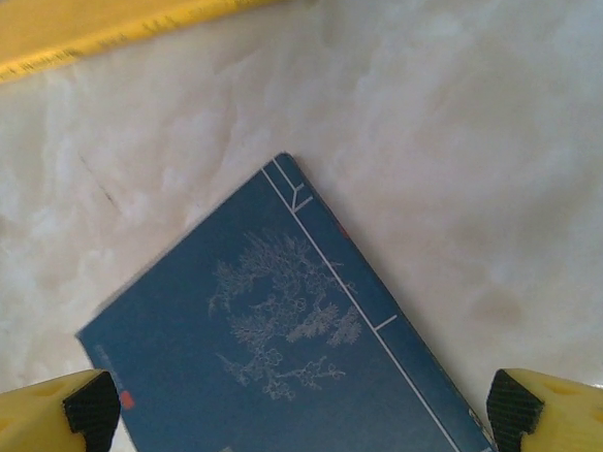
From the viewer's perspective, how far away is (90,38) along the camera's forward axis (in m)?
0.174

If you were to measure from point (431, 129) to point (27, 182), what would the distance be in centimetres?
19.9

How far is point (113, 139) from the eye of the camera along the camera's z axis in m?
0.186

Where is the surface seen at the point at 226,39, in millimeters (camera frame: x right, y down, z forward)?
(-30, -74, 162)

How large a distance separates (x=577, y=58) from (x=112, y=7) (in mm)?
170

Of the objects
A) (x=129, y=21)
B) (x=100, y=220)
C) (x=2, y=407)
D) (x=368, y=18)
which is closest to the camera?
(x=2, y=407)

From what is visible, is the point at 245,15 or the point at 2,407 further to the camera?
the point at 245,15

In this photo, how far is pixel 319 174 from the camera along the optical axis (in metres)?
0.150

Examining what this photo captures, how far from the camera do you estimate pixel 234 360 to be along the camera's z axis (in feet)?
0.502

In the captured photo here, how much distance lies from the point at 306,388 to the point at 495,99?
0.115 meters

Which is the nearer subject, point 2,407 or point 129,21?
point 2,407

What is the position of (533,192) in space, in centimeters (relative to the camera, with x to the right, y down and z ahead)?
(7.1, -1.0, 12.4)

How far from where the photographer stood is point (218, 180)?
0.166 metres

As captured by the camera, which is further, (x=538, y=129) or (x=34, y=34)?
(x=34, y=34)

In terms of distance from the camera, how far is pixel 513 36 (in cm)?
12.5

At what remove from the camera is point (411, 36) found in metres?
0.136

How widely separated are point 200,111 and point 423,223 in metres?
0.100

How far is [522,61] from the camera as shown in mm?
124

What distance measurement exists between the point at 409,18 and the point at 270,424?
0.151m

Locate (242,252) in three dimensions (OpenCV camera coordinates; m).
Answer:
(-0.022, 0.010, 0.151)

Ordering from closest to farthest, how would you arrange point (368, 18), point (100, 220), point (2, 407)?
point (2, 407) < point (368, 18) < point (100, 220)

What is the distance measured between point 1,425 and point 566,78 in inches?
6.29

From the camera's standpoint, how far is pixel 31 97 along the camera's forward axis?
0.675ft
